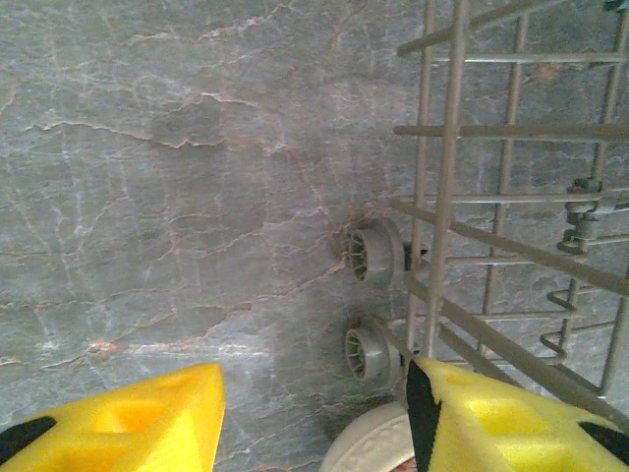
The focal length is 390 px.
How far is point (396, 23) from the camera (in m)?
0.182
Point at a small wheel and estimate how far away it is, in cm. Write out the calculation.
Location: (374, 246)
Edges: (376, 219), (376, 284)
Span in the image = 284 - 219 = 65 px
Actual span ~ 3.2 cm
Depth = focal length * actual span / span in the image = 390 * 3.2 / 65 = 19.2 cm
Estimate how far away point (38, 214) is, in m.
0.159
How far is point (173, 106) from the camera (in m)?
0.163
